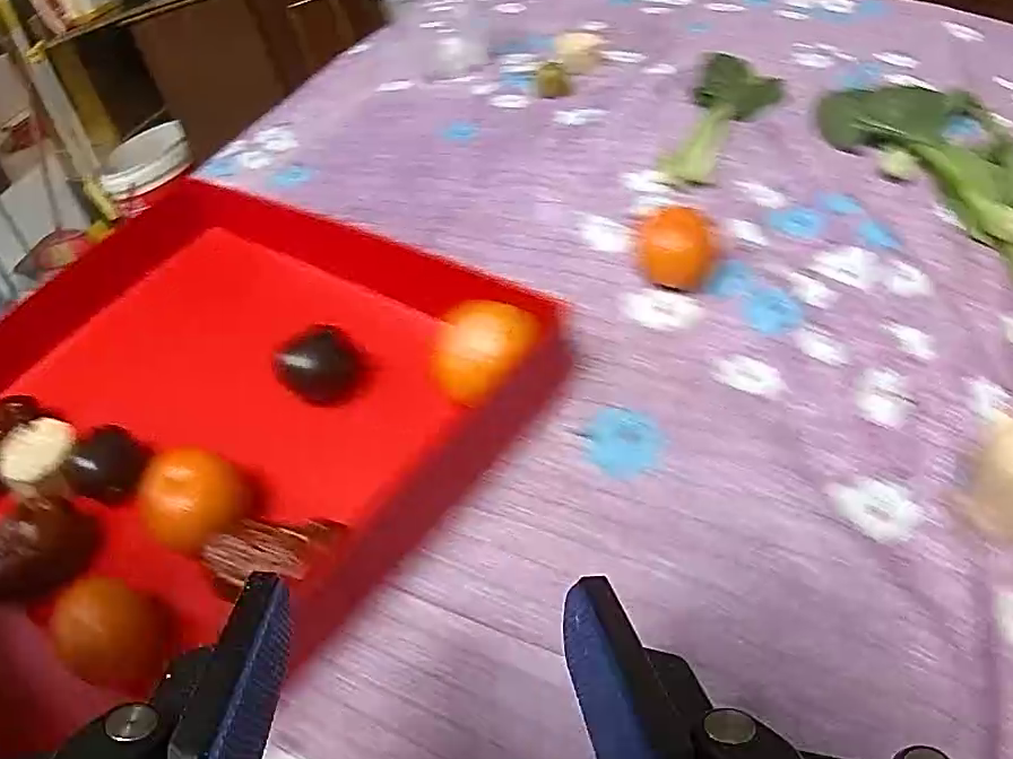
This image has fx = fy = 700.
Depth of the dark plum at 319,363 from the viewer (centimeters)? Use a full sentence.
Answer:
The z-distance from the camera to the dark plum at 319,363 is 24 cm.
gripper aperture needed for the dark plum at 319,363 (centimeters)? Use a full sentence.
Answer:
Edge to edge, the dark plum at 319,363 spans 3 cm.
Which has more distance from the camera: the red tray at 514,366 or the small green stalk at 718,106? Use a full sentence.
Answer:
Ranking the small green stalk at 718,106 and the red tray at 514,366 by depth, the farther comes out as the small green stalk.
